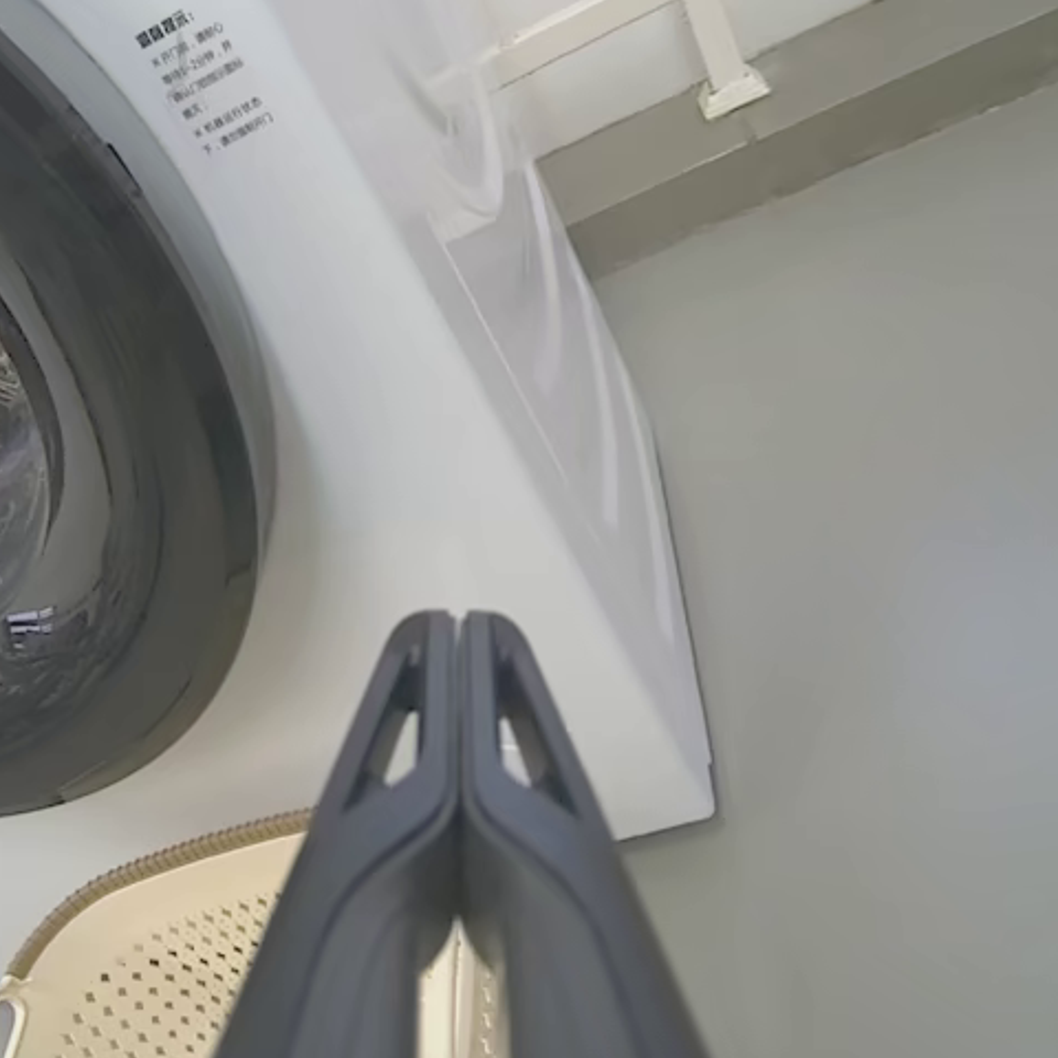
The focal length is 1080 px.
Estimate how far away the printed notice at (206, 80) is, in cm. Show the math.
Real size ≈ 4.4 cm
Edge pixels: (172, 17), (238, 141)
Size in the image = √((238 − 172)² + (141 − 17)²) = 140 px
Distance from the camera = focal length × real size ÷ size in the image = 1080 × 4.4 ÷ 140 = 33.9 cm
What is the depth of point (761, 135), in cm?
107.0
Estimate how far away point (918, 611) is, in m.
0.626
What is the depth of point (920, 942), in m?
0.479
